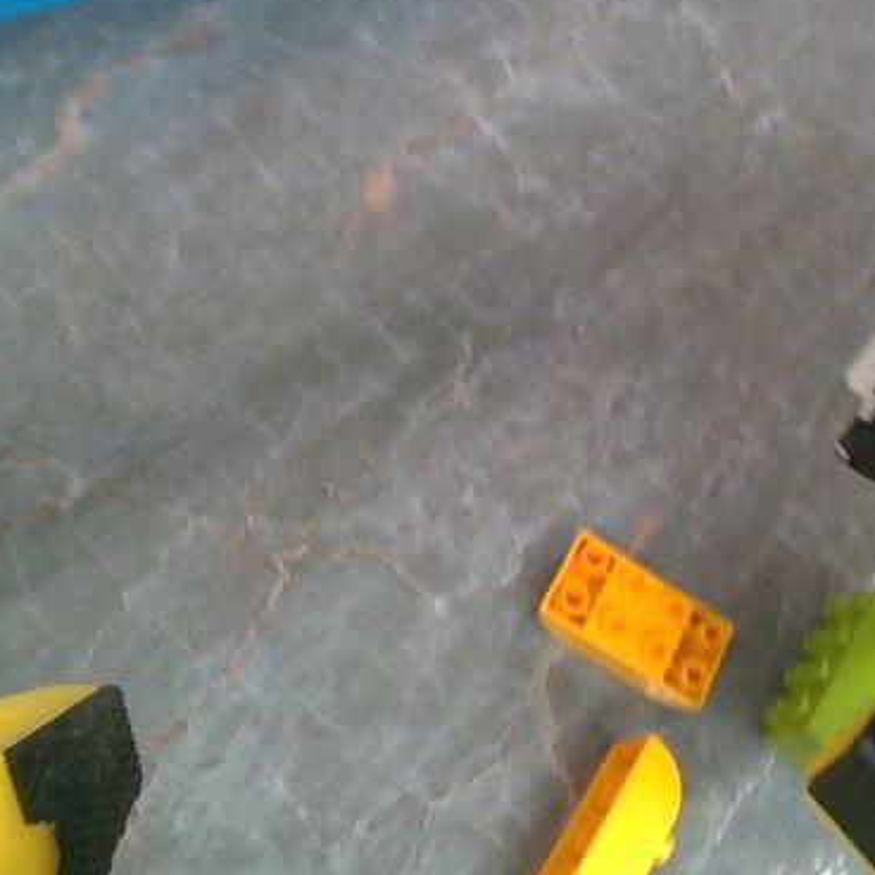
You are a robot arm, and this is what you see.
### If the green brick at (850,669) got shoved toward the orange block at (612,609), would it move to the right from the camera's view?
No

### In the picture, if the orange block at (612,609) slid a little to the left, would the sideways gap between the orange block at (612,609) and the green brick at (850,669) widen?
Yes

